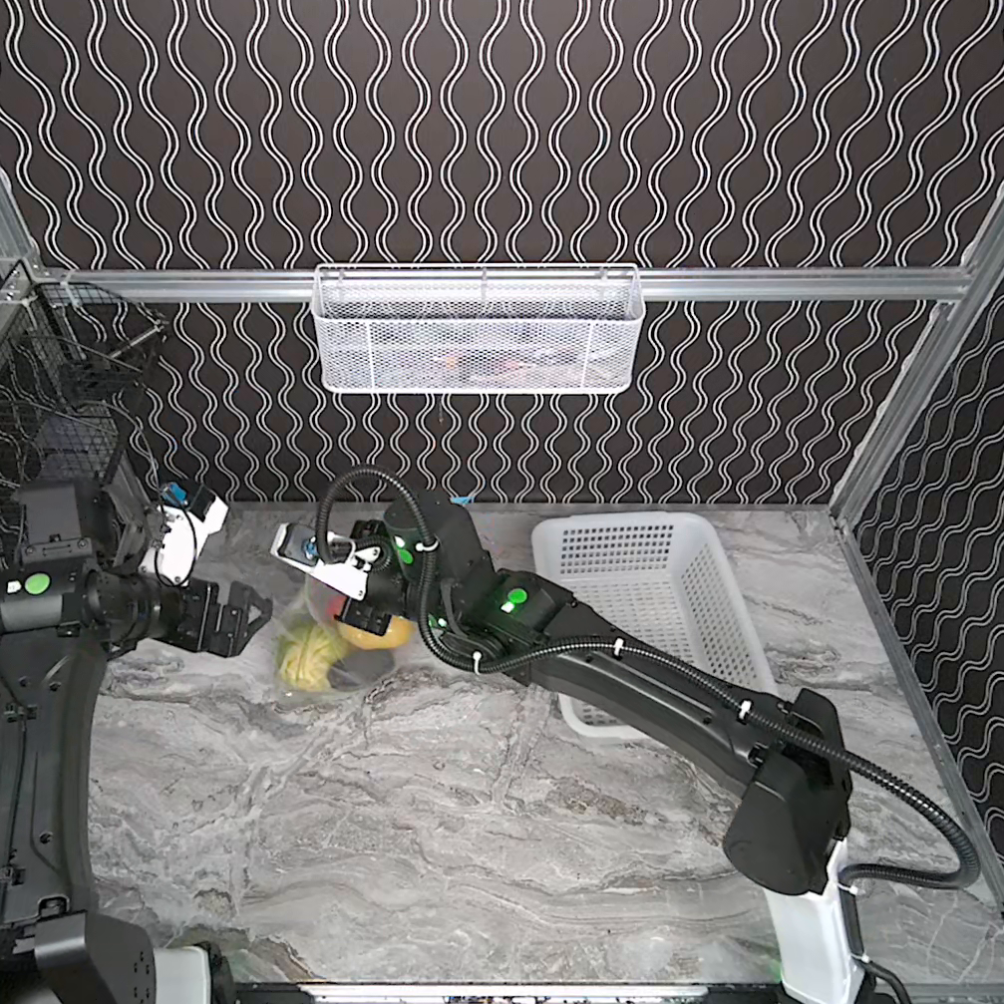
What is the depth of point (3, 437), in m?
0.923
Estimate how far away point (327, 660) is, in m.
0.943
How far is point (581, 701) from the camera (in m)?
0.582
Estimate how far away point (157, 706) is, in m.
1.001
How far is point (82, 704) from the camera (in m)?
0.487
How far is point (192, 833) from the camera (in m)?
0.893
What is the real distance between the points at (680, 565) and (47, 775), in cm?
90.5
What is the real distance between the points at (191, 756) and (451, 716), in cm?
33.8
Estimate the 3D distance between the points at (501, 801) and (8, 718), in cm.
60.1
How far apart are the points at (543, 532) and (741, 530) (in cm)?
36.6
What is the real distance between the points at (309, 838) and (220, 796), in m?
0.127
